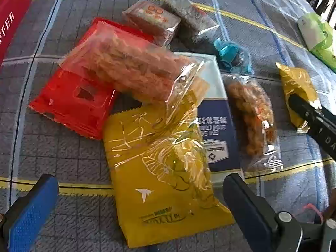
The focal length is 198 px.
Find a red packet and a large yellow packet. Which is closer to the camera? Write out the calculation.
Red packet: at (78, 96), depth ≈ 14.1 cm
Large yellow packet: at (161, 183), depth ≈ 11.2 cm
Depths: 11.2 < 14.1
Answer: large yellow packet
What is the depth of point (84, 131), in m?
0.136
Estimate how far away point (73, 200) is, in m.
0.124
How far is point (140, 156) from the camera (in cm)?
12.3
